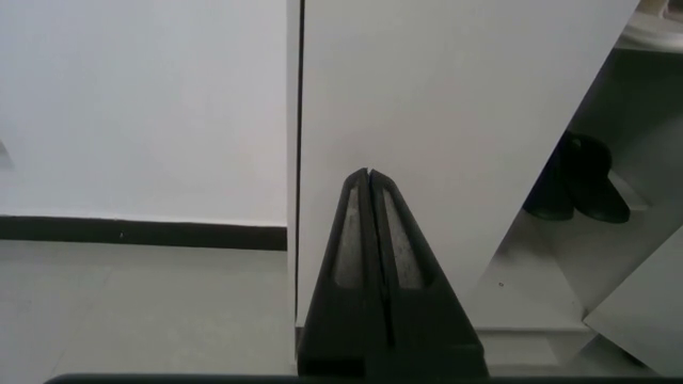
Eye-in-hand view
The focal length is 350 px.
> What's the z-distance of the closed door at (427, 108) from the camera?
Around 26 centimeters
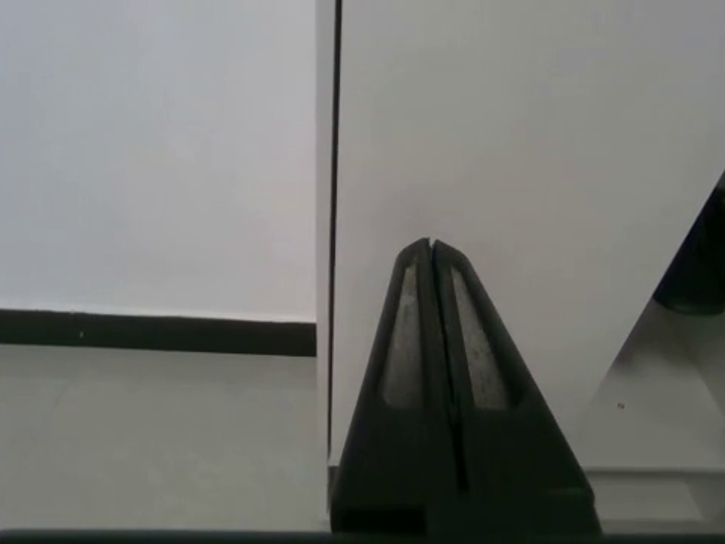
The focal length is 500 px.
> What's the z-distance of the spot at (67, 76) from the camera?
Around 49 centimeters
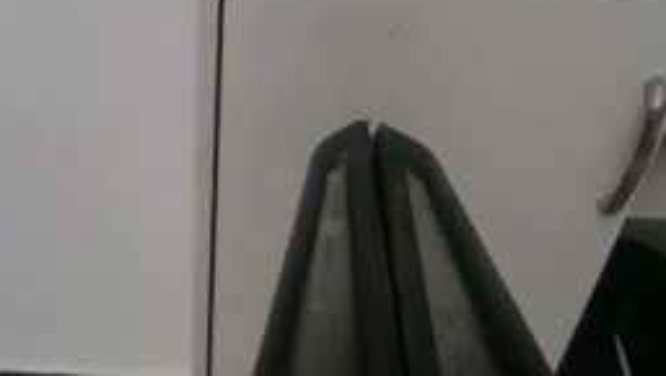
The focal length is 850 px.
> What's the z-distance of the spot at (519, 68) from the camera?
Around 39 centimeters
